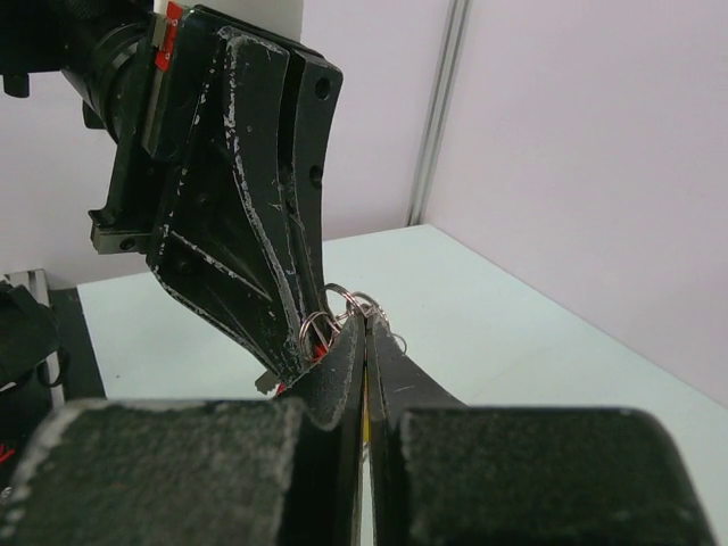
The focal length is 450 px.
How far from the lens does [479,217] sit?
90.6 cm

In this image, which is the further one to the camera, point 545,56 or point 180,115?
point 545,56

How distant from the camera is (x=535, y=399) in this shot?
1.879ft

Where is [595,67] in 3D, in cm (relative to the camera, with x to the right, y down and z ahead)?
(34.3, -31.5, 66.6)

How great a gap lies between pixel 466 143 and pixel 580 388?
51.6 cm

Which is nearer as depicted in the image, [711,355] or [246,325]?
[246,325]

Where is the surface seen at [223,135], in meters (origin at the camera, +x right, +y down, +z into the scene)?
(-0.049, -0.047, 0.151)

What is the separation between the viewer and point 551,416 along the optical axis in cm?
3.4

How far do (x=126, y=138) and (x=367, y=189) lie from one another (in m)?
0.791

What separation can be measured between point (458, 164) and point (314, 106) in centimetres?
79.7

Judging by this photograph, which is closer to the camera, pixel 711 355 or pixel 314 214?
pixel 314 214

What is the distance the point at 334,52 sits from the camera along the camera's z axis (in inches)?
29.51

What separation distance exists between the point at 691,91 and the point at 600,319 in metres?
0.358

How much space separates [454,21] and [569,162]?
0.353m

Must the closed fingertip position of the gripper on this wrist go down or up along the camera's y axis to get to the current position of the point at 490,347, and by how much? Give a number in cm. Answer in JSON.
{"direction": "down", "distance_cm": 8.9}

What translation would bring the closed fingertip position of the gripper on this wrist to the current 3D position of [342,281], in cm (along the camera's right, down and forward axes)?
(-4.3, -0.7, 60.0)

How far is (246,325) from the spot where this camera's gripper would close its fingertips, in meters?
0.050

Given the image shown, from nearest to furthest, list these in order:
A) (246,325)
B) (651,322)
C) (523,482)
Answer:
(523,482) → (246,325) → (651,322)

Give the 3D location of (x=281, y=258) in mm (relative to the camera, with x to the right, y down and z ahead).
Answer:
(-31, -6, 156)

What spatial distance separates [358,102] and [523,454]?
2.815ft

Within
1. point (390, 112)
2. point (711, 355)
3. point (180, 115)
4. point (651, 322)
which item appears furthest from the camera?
point (390, 112)

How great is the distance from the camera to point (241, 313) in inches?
6.73

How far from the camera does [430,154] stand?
0.952 metres

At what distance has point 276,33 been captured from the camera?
0.163 meters

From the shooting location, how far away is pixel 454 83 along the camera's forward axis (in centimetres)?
88.3

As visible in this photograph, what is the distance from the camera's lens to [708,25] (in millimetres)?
552

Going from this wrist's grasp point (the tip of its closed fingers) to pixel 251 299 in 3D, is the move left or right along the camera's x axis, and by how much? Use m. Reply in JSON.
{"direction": "left", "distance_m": 0.043}
